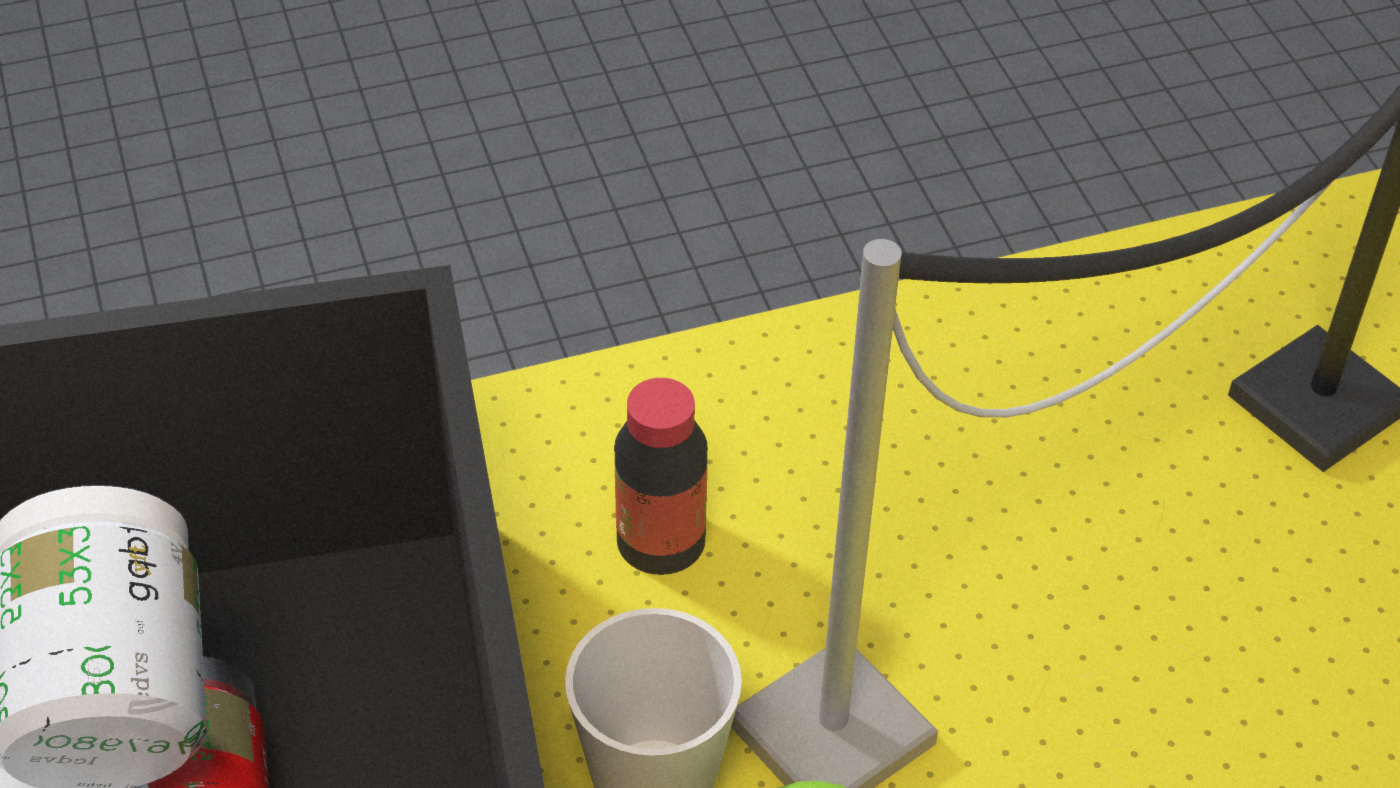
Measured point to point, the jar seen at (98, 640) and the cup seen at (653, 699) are 25.8 cm apart.
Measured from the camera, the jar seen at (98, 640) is 78.9 cm away.
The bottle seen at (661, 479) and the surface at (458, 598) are 11.6 cm apart.
